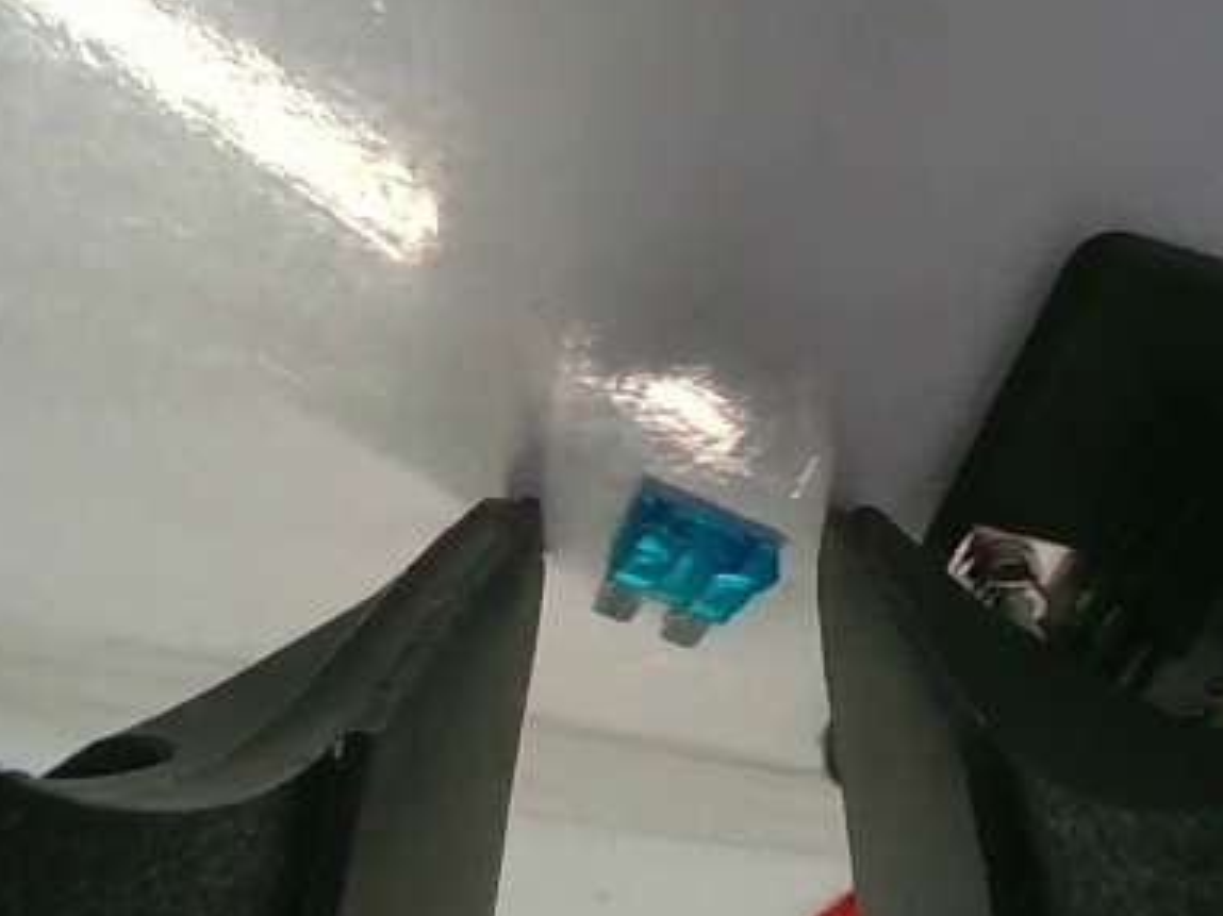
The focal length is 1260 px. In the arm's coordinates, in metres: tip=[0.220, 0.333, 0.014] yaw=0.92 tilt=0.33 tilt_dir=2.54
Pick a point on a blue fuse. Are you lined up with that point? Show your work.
Blue fuse: at (681, 553)
Where the gripper would land: (653, 530)
Offset right in the picture ≈ 0.003 m
Offset up in the picture ≈ -0.002 m
Picture right, in the arm's axes = (cos(yaw), sin(yaw)) = (cos(0.92), sin(0.92)) = (0.606, 0.796)
Picture up, in the arm's axes = (-sin(yaw), cos(yaw)) = (-0.796, 0.606)
Move = offset right × picture right + offset up × picture up = 0.003 × (0.606, 0.796) + (-0.002) × (-0.796, 0.606) = (0.003, 0.001) m
Goal = tip + move = (0.220, 0.333) + (0.003, 0.001) = (0.223, 0.334) m
Distance to move = √(0.003² + 0.001²) = 0.003 m
Lined up (within 0.02 m)? 0.003 < 0.02, so yes
